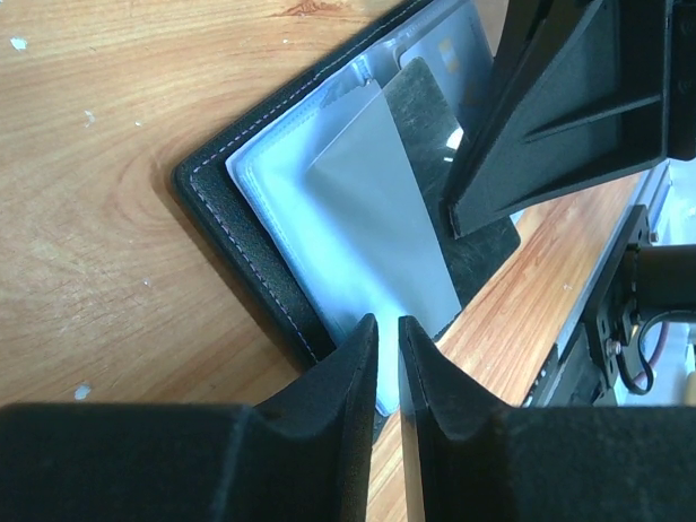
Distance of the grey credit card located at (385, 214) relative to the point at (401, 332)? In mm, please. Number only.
39
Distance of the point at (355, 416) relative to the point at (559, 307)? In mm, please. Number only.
235
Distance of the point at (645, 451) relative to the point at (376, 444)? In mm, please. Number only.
141
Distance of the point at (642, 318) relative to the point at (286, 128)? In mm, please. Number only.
355
